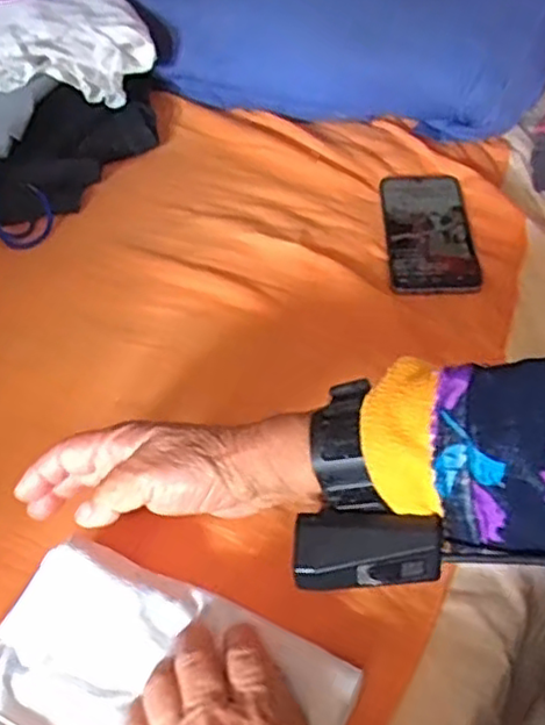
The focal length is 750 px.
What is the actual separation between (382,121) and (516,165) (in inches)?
6.69

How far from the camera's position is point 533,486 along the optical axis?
318 millimetres

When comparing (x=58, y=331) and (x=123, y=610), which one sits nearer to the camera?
(x=123, y=610)

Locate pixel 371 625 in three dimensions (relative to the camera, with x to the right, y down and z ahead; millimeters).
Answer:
(57, 151, 425)

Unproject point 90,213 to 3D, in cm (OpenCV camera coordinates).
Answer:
(-18.3, -15.0, 76.5)

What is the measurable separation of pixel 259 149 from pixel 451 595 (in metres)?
0.553

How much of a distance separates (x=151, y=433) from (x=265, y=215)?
38.2cm

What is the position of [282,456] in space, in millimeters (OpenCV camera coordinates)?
(5, 47, 379)

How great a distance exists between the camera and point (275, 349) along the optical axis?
596mm

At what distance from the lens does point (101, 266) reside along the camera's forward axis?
69.2 centimetres

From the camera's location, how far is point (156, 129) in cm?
86.1

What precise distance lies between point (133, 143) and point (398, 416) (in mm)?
596

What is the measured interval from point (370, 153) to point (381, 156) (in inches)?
0.51

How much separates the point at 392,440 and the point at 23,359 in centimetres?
36.5

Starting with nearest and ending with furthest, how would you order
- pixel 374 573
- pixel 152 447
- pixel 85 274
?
1. pixel 374 573
2. pixel 152 447
3. pixel 85 274

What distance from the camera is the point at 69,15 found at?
844mm

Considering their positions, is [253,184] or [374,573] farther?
[253,184]

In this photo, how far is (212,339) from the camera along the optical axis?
60.6 cm

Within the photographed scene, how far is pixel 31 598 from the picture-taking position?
411mm

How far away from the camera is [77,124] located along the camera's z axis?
0.817m

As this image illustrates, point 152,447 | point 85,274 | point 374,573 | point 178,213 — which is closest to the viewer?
point 374,573

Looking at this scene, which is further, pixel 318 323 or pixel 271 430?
pixel 318 323

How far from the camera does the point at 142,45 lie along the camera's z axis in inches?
32.18
